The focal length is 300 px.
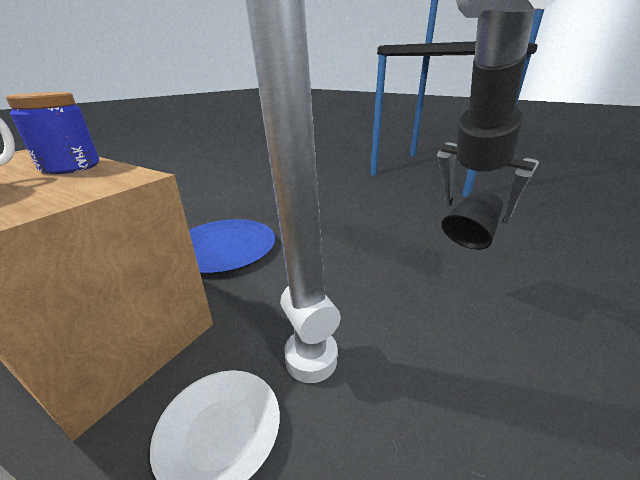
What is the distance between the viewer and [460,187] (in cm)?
114.5

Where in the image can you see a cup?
[478,211]

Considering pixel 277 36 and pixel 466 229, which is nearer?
pixel 277 36

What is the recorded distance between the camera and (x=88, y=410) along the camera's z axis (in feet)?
1.296

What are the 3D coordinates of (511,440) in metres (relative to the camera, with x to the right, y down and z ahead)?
(0.241, 0.252, 0.383)

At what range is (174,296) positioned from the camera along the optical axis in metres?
0.467

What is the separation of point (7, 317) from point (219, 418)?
0.854ft

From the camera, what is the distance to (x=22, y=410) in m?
0.423

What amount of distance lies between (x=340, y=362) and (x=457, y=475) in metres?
0.199

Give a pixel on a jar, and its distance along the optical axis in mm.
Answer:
(53, 131), 396 mm

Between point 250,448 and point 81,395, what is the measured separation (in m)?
0.223

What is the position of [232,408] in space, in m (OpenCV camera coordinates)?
(-0.120, 0.232, 0.418)

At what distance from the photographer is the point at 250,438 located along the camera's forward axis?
38.5 centimetres

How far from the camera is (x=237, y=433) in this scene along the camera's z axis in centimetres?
39.0

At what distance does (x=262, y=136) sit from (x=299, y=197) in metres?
1.802

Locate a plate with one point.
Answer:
(216, 429)

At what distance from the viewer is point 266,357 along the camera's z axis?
0.495 metres

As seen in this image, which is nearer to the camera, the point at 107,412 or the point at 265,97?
the point at 265,97

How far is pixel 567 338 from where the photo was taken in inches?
20.56
